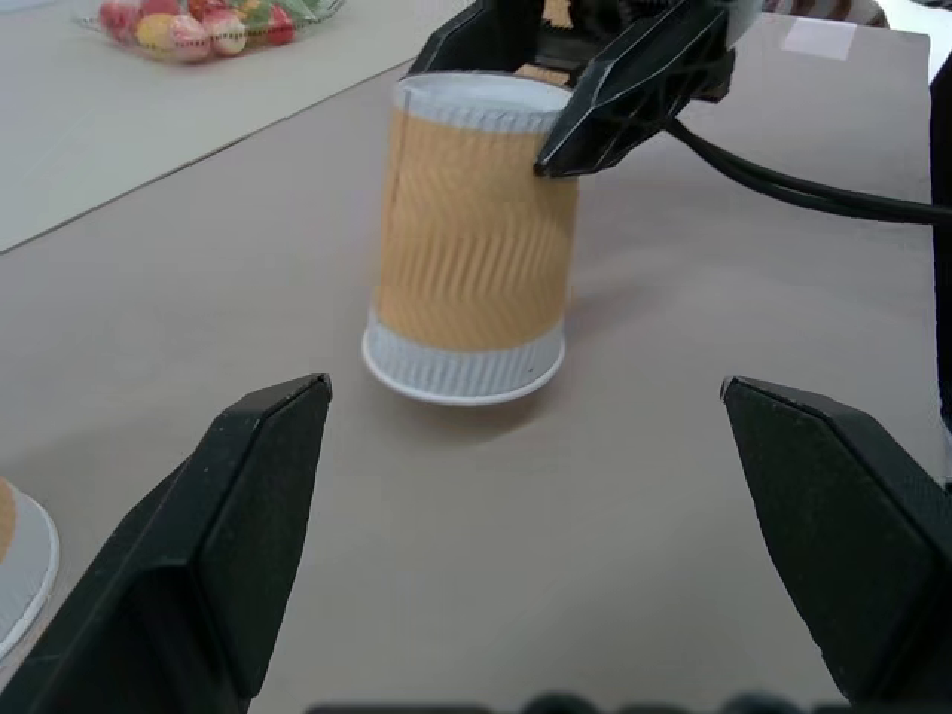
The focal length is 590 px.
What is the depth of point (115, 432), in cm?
20.1
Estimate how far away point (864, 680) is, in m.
0.065
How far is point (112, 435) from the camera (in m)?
0.199
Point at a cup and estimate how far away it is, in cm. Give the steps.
Position in the image: (464, 327)
Opposite edges: (459, 403), (487, 73)
Size in pixels = sqrt((487 - 459)**2 + (403 - 73)**2) = 331 px
Actual size ~ 10.2 cm
Distance from the camera = focal length * actual size / size in pixels = 590 * 10.2 / 331 = 18.2 cm
